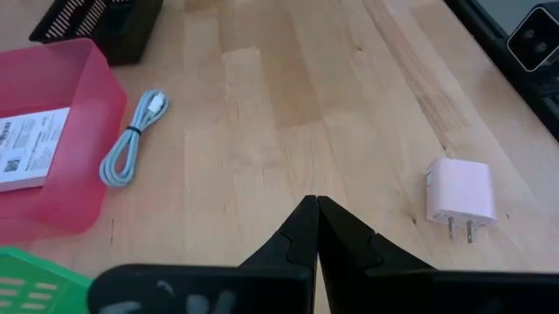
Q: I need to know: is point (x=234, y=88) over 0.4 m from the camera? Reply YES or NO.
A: NO
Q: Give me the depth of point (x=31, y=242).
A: 0.248 m
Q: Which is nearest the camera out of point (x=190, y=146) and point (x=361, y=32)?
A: point (x=190, y=146)
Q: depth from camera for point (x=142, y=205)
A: 0.255 m
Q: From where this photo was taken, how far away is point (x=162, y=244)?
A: 0.235 m
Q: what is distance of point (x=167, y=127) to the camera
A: 0.296 m
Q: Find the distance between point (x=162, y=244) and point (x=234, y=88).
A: 0.175 m
